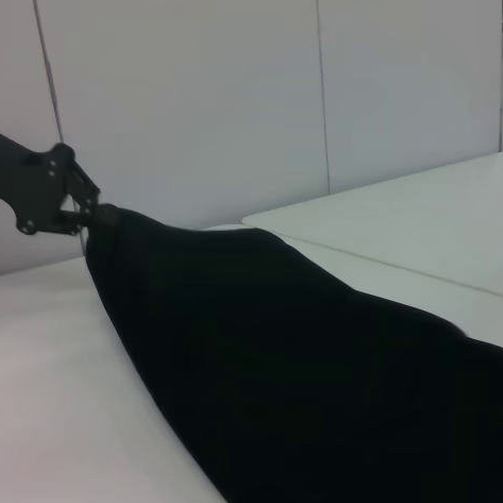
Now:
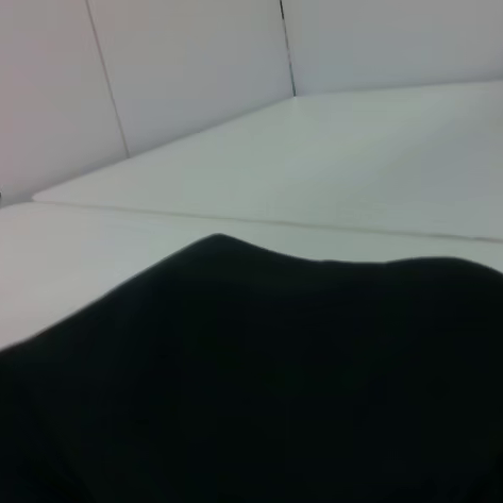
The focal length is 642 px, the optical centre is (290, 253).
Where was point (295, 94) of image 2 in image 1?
[500, 149]
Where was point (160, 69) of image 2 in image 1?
[373, 115]
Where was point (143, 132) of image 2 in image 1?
[346, 172]
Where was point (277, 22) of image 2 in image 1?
[494, 78]
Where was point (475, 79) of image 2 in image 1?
out of view
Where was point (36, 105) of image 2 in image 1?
[260, 139]
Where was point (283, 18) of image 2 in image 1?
[501, 74]
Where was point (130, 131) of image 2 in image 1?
[335, 170]
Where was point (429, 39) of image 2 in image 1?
out of view
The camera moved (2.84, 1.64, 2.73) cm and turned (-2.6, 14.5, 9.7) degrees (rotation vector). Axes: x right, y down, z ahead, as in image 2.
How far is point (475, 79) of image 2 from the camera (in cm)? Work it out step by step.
Match in image 1: out of view, so can't triangulate
Depth by eye ≈ 101.0 cm
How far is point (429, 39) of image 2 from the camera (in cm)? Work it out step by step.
Match in image 1: out of view, so can't triangulate
Depth by eye ≈ 102.6 cm
